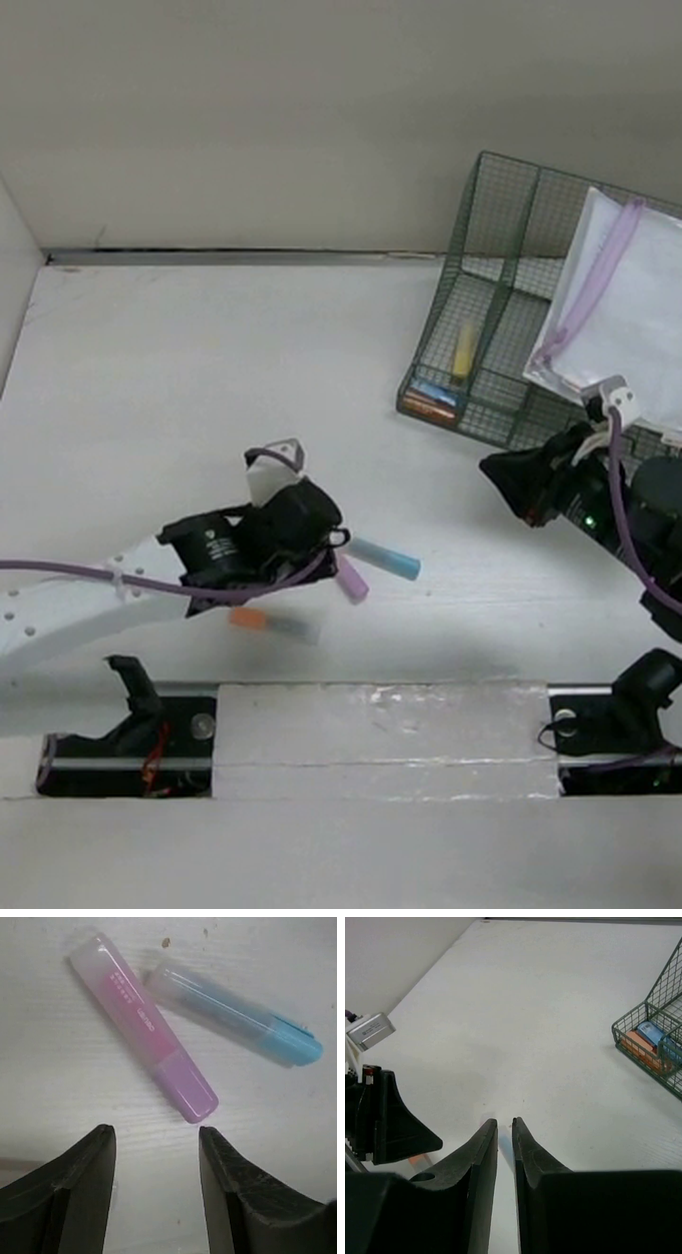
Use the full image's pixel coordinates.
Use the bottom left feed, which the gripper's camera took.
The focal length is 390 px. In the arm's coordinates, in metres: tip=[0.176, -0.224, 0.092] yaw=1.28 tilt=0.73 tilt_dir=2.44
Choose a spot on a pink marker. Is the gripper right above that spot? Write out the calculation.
Pink marker: at (145, 1024)
Going straight down, the gripper lands at: (112, 1086)
Offset right in the picture ≈ 0.019 m
Offset up in the picture ≈ 0.035 m
Picture right, in the arm's axes = (cos(yaw), sin(yaw)) = (cos(1.28), sin(1.28)) = (0.287, 0.958)
Picture up, in the arm's axes = (-sin(yaw), cos(yaw)) = (-0.958, 0.287)
Move = offset right · picture right + offset up · picture up = 0.019 · (0.287, 0.958) + 0.035 · (-0.958, 0.287) = (-0.028, 0.028) m
Goal = tip + move = (0.176, -0.224) + (-0.028, 0.028) = (0.148, -0.196) m
Length of the move = √((-0.028)² + 0.028²) = 0.040 m
Lined up (within 0.02 m)? 0.040 ≥ 0.02, so no
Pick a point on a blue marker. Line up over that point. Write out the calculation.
Blue marker: at (233, 1013)
Going straight down, the gripper lands at: (112, 1086)
Offset right in the picture ≈ 0.074 m
Offset up in the picture ≈ 0.039 m
Picture right, in the arm's axes = (cos(yaw), sin(yaw)) = (cos(1.28), sin(1.28)) = (0.287, 0.958)
Picture up, in the arm's axes = (-sin(yaw), cos(yaw)) = (-0.958, 0.287)
Move = offset right · picture right + offset up · picture up = 0.074 · (0.287, 0.958) + 0.039 · (-0.958, 0.287) = (-0.016, 0.082) m
Goal = tip + move = (0.176, -0.224) + (-0.016, 0.082) = (0.160, -0.142) m
Length of the move = √((-0.016)² + 0.082²) = 0.084 m
Already lined up (within 0.02 m)? 0.084 ≥ 0.02, so no
